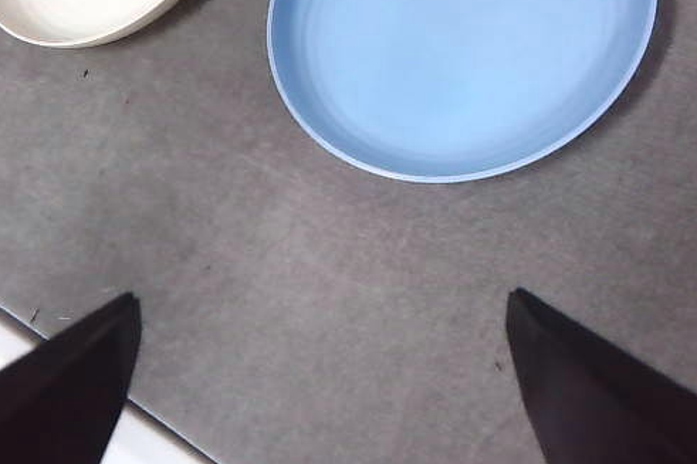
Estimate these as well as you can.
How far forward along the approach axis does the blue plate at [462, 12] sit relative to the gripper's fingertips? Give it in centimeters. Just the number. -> 25.5
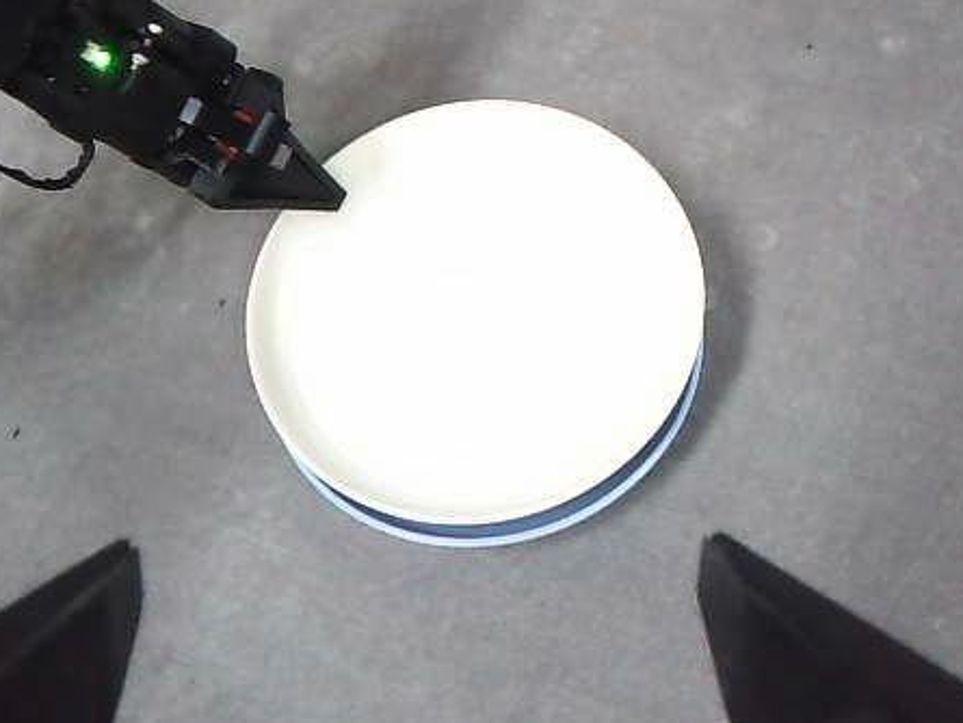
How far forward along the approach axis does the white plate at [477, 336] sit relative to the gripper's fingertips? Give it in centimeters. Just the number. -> 30.9
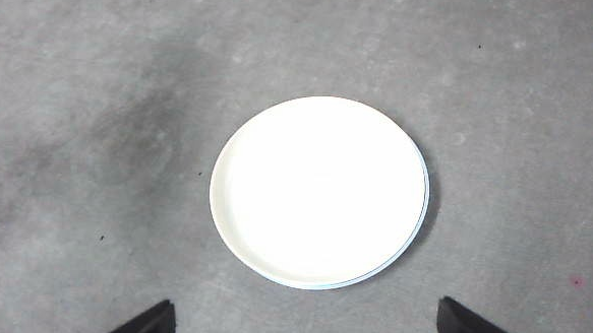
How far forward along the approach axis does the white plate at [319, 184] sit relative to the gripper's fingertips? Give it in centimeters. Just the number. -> 33.7
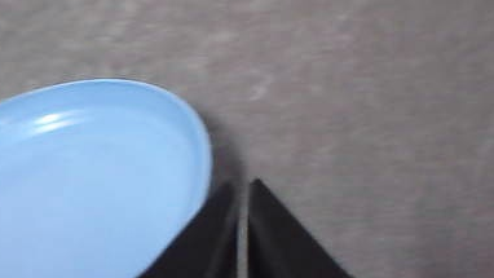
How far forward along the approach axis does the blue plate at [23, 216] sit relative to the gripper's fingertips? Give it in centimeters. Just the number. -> 15.5
